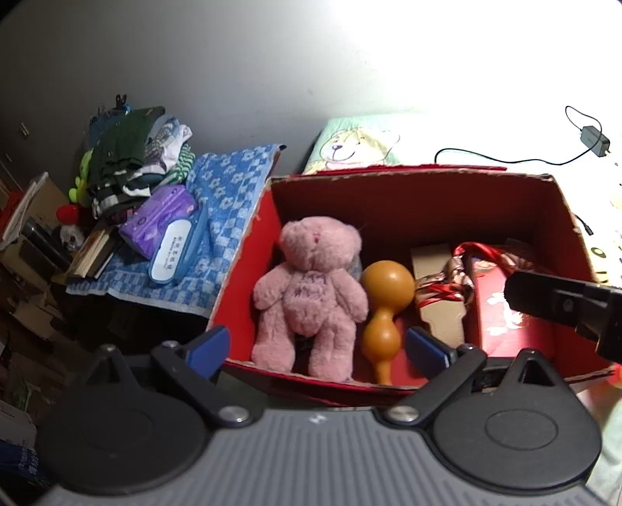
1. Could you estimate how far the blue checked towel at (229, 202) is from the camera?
About 53.1 cm
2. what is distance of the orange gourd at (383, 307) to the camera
About 26.9 cm
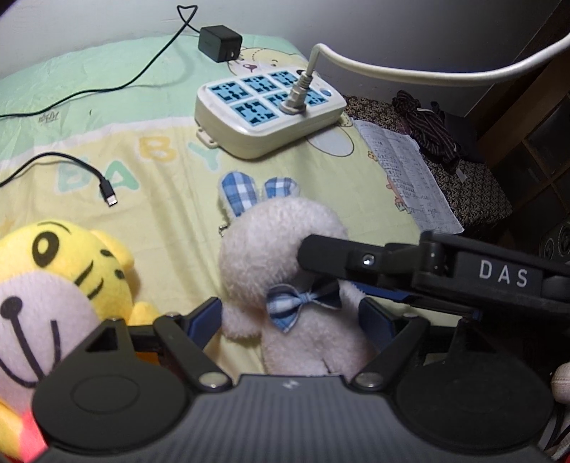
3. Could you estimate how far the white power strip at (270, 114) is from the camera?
About 23.0 cm
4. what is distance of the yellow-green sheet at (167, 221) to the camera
About 18.3 cm
